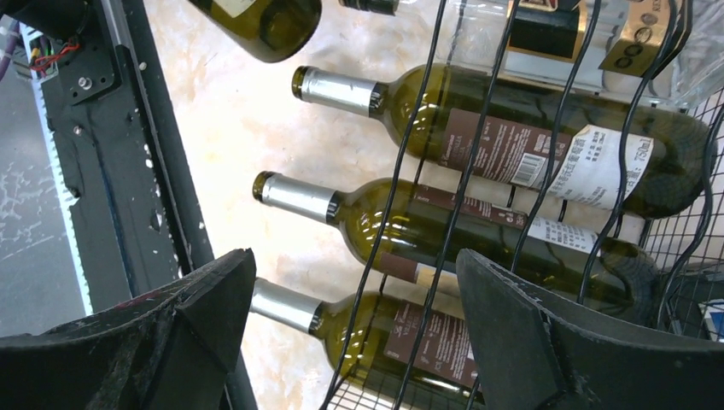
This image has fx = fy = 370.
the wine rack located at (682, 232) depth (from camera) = 28.4 cm
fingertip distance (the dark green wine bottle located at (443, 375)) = 14.4 cm
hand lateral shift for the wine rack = 25.4 cm right
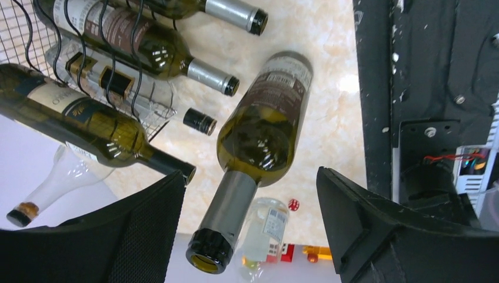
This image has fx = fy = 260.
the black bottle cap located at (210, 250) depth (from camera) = 15.0 cm
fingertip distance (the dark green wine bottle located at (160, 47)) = 25.9 cm
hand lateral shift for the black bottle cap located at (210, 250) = 2.6 cm left
